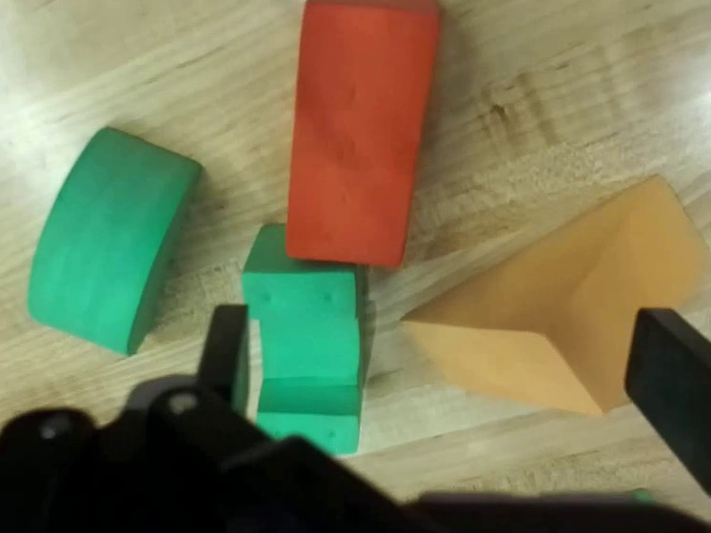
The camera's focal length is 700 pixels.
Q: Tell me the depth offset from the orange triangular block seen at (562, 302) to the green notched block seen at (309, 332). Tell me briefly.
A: It's 3.2 centimetres farther away.
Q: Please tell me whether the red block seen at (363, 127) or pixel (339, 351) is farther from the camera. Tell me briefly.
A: Pixel (339, 351) is the farther one.
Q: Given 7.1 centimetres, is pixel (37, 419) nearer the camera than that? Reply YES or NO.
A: NO
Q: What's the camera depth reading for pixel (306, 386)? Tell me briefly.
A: 25.4 centimetres from the camera.
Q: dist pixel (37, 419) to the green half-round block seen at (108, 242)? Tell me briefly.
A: The distance is about 12.6 centimetres.
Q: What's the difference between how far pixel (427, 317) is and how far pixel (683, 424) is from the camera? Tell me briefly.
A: 11.4 centimetres.
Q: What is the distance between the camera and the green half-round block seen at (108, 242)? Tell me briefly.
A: It's roughly 22.0 centimetres from the lens.
